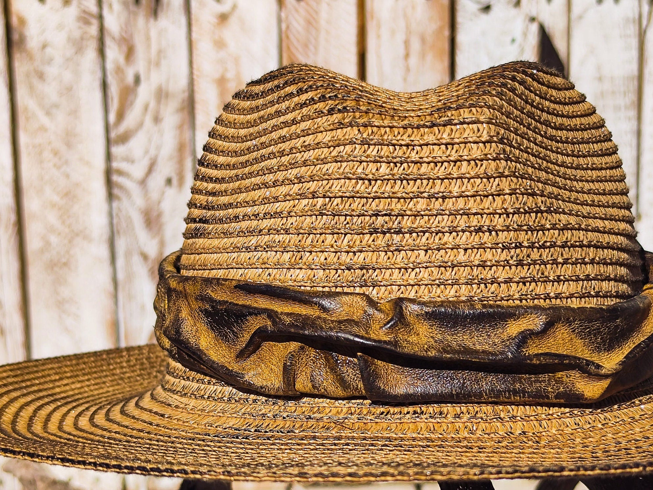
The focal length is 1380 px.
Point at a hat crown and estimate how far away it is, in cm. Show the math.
Location: (417, 189)
Edges: (196, 177), (627, 201)
Span in pixels = √((627 - 196)² + (201 - 177)²) = 432 px
Actual span ≈ 17.0 cm
Depth = focal length × actual span / span in pixels = 1380 × 17.0 / 432 = 54.3 cm
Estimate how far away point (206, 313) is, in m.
0.530
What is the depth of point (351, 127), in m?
0.542
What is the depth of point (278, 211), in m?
0.546
